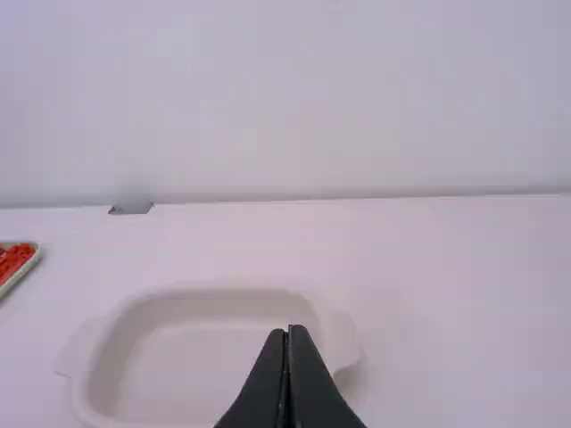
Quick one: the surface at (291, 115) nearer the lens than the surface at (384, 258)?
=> No.
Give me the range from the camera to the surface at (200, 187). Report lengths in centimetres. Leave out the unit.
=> 59.4
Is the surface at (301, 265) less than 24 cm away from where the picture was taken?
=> No.
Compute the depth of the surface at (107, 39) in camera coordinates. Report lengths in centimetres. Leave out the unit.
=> 48.0
